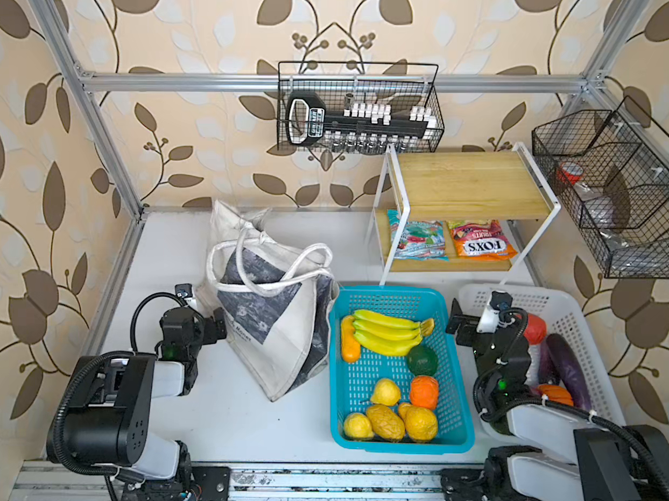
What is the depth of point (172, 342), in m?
0.74
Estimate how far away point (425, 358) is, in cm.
85.6
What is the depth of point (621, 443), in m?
0.48
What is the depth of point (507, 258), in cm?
89.8
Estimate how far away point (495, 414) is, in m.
0.66
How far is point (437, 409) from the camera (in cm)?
83.4
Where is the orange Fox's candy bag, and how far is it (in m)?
(475, 241), 0.908 m
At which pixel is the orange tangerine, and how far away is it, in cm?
(424, 391), 81.8 cm
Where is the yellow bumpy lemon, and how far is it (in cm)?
(384, 420), 79.2 cm
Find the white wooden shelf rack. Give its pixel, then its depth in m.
(430, 185), 0.818 m
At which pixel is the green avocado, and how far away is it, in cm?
(422, 360), 85.6 cm
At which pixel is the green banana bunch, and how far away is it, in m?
(378, 333), 0.916 m
